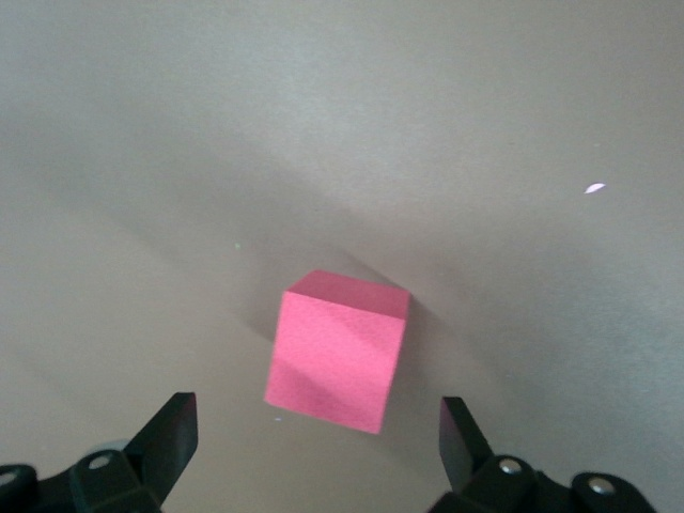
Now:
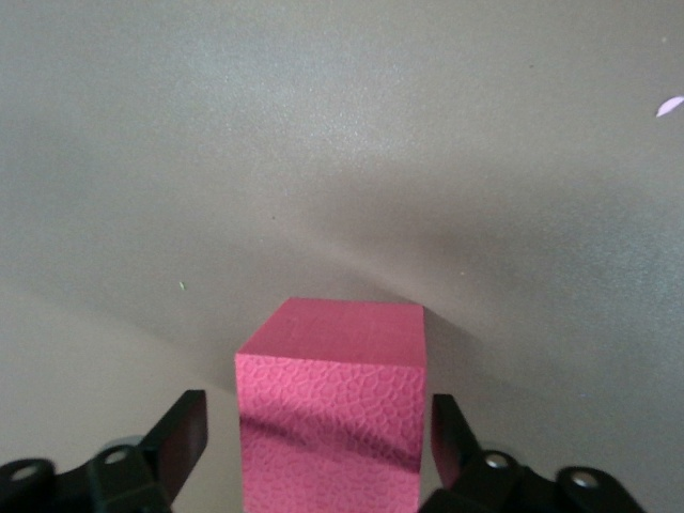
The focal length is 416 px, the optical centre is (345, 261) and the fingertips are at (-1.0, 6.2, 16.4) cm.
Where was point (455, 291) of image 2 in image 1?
[433, 285]
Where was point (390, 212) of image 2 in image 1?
[399, 222]
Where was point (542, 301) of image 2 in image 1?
[492, 304]
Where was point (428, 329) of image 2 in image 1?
[409, 309]
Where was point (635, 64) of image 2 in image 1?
[577, 157]
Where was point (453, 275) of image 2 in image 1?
[434, 274]
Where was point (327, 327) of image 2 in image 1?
[343, 289]
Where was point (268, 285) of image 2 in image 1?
[301, 257]
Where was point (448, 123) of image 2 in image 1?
[450, 169]
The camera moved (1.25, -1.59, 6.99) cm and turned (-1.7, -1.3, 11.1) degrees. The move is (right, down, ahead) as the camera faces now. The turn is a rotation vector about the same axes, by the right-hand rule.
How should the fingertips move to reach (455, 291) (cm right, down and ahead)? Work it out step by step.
In image 1: (433, 285)
Lens distortion: small
Without the rotation = (433, 285) rotated by (1.7, 1.3, -11.1) degrees = (445, 254)
Disparity in y = 254 - 291 = -37 px
Pixels from centre = 254 - 261 = -7 px
Depth = (focal length * move down - pixels from centre * move ahead) / disparity = (416 * (-1.59) - (-7) * 6.99) / (-37) = (-661.44 - (-48.93)) / (-37) = -612.51 / (-37) = 16.6 cm
Right of the camera = (x - centre x) * depth / focal length = (455 - 345) * 16.6 / 416 = 4.4 cm
Down from the camera = (y - centre y) * depth / focal length = (291 - 261) * 16.6 / 416 = 1.2 cm
From the fingertips = (right, down, depth) - fingertips = (4.4, 1.2, 16.6) - (-1.0, 6.2, 16.4) = (5.4, -5.0, 0.2) cm
Is that point where the fingertips would close? no
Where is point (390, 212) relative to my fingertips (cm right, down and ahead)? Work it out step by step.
In image 1: (399, 222)
Lens distortion: small
Without the rotation = (399, 222) rotated by (1.7, 1.3, -11.1) degrees = (399, 199)
Disparity in y = 199 - 212 = -13 px
Pixels from centre = 199 - 261 = -62 px
Depth = (focal length * move down - pixels from centre * move ahead) / disparity = (416 * (-1.59) - (-62) * 6.99) / (-13) = (-661.44 - (-433.38)) / (-13) = -228.06 / (-13) = 17.5 cm
Right of the camera = (x - centre x) * depth / focal length = (390 - 345) * 17.5 / 416 = 1.9 cm
Down from the camera = (y - centre y) * depth / focal length = (212 - 261) * 17.5 / 416 = -2.1 cm
From the fingertips = (right, down, depth) - fingertips = (1.9, -2.1, 17.5) - (-1.0, 6.2, 16.4) = (2.9, -8.3, 1.1) cm
Is that point where the fingertips would close? no
